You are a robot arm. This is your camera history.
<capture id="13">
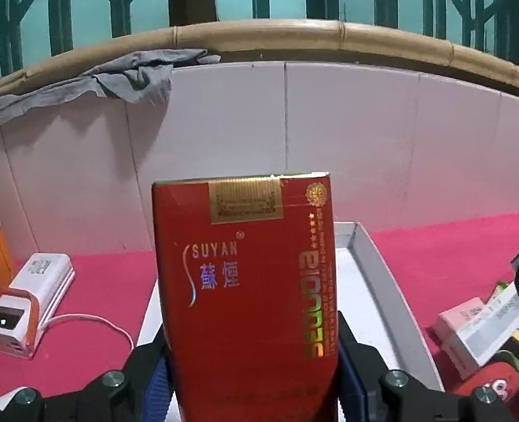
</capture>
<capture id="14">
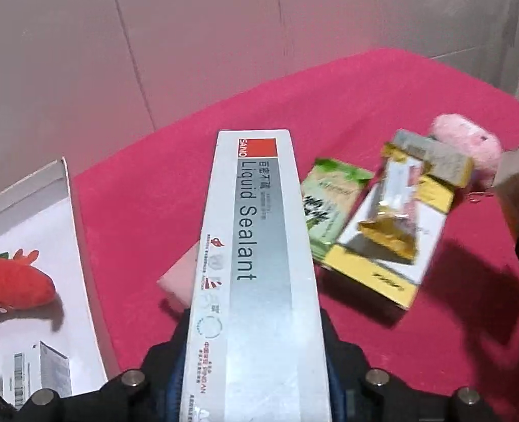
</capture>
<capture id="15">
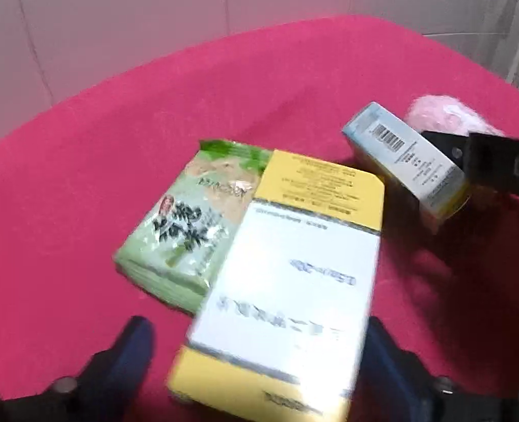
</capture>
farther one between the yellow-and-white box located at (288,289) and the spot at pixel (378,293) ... The spot at pixel (378,293)
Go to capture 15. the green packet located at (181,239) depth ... 13.1 cm
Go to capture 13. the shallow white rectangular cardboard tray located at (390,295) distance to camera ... 31.5 cm
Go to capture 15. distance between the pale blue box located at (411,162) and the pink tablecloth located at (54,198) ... 19.6 cm
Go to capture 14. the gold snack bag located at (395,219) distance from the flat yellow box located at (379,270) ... 3.0 cm
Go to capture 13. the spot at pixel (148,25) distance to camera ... 49.5 cm
